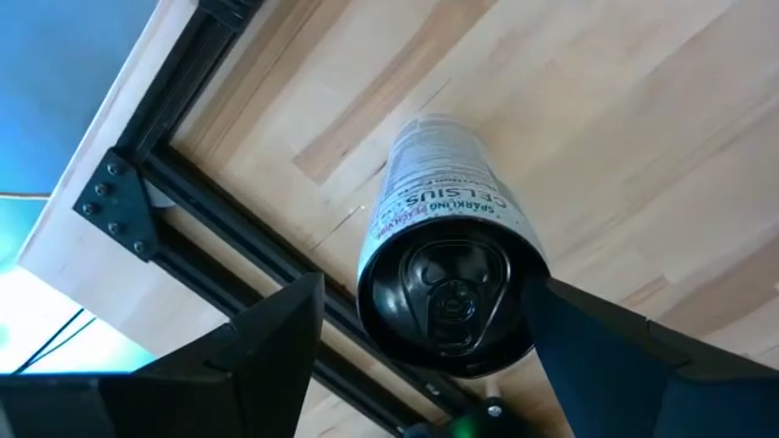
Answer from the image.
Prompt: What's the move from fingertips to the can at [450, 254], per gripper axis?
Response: 0.005 m right, 0.012 m up, 0.003 m back

